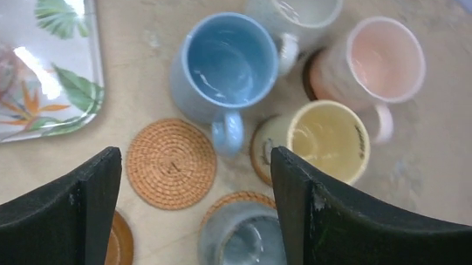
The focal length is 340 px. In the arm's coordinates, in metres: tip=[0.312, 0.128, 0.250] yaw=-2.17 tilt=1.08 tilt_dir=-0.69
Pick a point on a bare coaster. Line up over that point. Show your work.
Bare coaster: at (167, 169)
Where the gripper would land: (162, 169)
Gap right in the image ≈ 0.006 m
Gap up in the image ≈ -0.001 m
Image right, in the arm's axes = (cos(yaw), sin(yaw)) = (cos(-2.17), sin(-2.17)) = (-0.564, -0.826)
Image up, in the arm's axes = (-sin(yaw), cos(yaw)) = (0.826, -0.564)
Move = gap right · image right + gap up · image up = 0.006 · (-0.564, -0.826) + (-0.001) · (0.826, -0.564) = (-0.004, -0.004) m
Target = tip + move = (0.312, 0.128) + (-0.004, -0.004) = (0.308, 0.124) m
Length of the move = √((-0.004)² + (-0.004)²) = 0.006 m
Lined up to begin with (within 0.02 m)? 0.006 < 0.02, so yes
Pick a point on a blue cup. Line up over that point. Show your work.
Blue cup: at (226, 69)
Where the gripper would land: (162, 169)
Gap right in the image ≈ 0.071 m
Gap up in the image ≈ 0.114 m
Image right, in the arm's axes = (cos(yaw), sin(yaw)) = (cos(-2.17), sin(-2.17)) = (-0.564, -0.826)
Image up, in the arm's axes = (-sin(yaw), cos(yaw)) = (0.826, -0.564)
Move = gap right · image right + gap up · image up = 0.071 · (-0.564, -0.826) + 0.114 · (0.826, -0.564) = (0.054, -0.123) m
Target = tip + move = (0.312, 0.128) + (0.054, -0.123) = (0.366, 0.005) m
Length of the move = √(0.054² + (-0.123)²) = 0.134 m
Lined up to begin with (within 0.02 m)? 0.134 ≥ 0.02, so no
